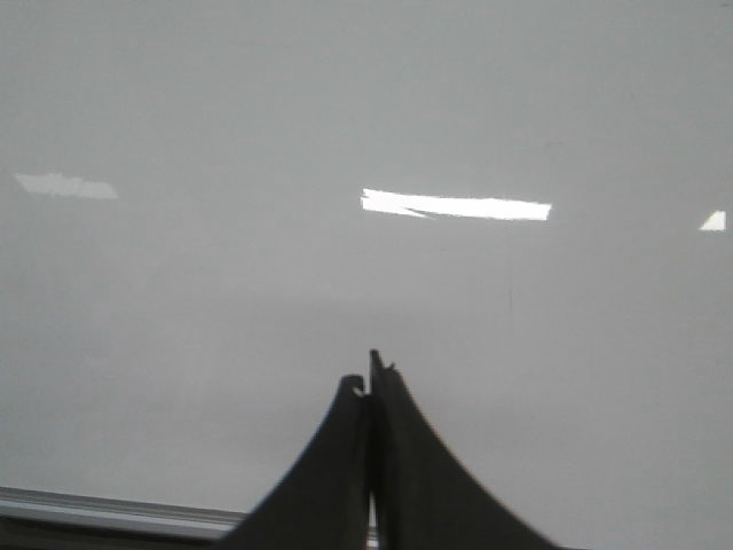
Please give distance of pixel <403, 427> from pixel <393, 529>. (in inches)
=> 0.8 in.
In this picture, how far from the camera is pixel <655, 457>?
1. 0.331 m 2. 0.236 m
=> 1
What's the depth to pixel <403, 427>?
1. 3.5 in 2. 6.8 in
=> 1
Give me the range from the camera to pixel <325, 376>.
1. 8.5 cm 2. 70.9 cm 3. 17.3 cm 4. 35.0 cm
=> 4
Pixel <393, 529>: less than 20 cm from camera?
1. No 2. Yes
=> 2
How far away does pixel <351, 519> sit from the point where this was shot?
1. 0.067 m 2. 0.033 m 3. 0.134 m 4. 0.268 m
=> 1
